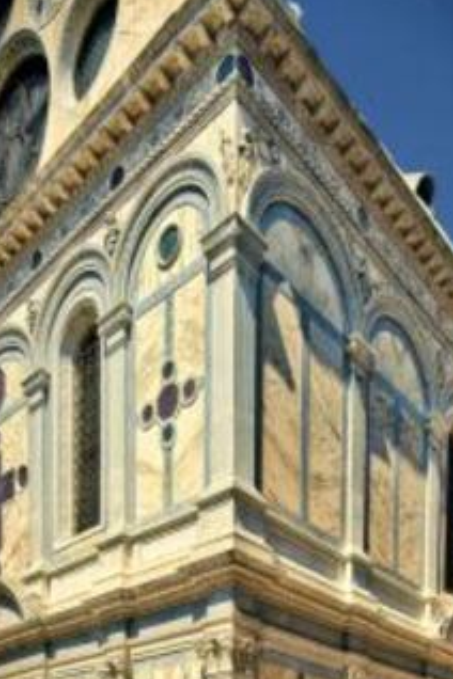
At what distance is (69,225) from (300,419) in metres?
5.26

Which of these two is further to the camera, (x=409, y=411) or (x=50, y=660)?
(x=409, y=411)

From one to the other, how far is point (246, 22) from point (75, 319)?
5280 mm

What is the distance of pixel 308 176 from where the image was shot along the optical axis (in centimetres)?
1212

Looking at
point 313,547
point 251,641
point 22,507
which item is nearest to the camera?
point 251,641

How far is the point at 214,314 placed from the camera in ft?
33.9

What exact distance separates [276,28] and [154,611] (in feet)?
25.1

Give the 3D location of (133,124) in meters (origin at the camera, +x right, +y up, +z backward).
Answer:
(-1.34, 3.11, -12.40)

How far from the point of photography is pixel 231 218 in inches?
404

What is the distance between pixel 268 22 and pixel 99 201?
12.5ft

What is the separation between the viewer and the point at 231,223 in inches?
404

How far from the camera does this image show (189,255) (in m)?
11.1

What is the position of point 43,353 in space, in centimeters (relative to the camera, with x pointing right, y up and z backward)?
(-296, -24, -1380)

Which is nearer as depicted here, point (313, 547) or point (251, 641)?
point (251, 641)

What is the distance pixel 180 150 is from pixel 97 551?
5.62m

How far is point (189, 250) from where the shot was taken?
11.2 m

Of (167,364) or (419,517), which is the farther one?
(419,517)

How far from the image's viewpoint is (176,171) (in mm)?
11529

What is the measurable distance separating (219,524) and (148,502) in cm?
173

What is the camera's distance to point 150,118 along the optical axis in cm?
1213

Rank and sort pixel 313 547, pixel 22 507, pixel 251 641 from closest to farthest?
pixel 251 641 < pixel 313 547 < pixel 22 507

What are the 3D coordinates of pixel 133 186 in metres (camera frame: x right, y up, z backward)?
(-1.33, 2.20, -12.30)

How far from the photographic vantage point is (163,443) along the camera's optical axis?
10909 millimetres
